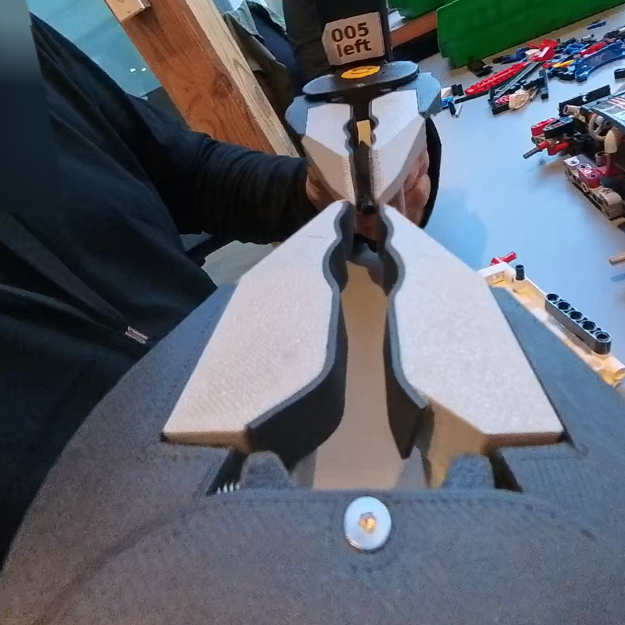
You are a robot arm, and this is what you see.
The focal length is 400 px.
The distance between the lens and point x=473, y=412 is 2.7in.
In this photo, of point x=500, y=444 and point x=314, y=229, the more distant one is point x=314, y=229.
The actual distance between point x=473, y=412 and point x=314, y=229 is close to 2.7in.
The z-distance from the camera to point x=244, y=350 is 3.3in.
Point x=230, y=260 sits 21.1in from the camera.
